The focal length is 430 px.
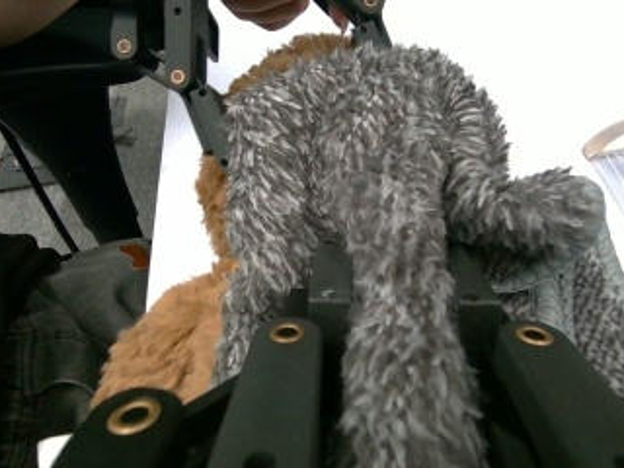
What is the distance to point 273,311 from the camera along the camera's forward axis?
0.09 m

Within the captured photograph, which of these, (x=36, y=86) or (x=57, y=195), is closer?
(x=36, y=86)

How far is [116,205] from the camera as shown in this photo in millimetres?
516

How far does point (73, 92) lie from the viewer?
1.213ft

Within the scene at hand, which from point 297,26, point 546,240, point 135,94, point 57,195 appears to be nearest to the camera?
point 546,240

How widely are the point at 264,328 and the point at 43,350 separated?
295 mm

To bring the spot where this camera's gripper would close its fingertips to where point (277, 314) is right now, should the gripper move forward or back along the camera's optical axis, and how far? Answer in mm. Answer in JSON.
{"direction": "back", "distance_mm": 19}

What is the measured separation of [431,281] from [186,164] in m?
0.28

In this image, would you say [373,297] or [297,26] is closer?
[373,297]

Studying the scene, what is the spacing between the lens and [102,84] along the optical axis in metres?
0.36

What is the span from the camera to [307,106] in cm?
11.2

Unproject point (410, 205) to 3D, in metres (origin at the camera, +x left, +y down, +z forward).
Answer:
(-0.020, -0.006, 0.083)

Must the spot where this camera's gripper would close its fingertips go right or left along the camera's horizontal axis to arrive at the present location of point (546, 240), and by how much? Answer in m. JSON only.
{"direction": "right", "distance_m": 0.032}

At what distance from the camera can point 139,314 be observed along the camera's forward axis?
0.35 metres

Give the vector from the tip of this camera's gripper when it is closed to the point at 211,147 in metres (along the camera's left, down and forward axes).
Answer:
(0.056, -0.041, 0.059)

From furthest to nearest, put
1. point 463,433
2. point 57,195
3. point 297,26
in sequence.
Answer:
1. point 57,195
2. point 297,26
3. point 463,433

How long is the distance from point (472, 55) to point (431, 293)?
0.34 metres

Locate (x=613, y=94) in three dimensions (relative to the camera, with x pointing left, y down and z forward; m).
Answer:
(-0.232, -0.108, 0.308)

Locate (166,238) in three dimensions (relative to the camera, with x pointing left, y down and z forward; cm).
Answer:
(9.5, 0.3, 28.6)

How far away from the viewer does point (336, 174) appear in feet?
0.32

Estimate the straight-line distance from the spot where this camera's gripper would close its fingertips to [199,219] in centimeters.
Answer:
20.2

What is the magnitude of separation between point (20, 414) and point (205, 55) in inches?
9.94

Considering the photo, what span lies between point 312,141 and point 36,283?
32.6 cm

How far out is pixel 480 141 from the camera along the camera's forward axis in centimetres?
9.5

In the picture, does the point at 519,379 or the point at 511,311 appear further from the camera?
the point at 511,311

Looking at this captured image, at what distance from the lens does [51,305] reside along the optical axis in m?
0.34
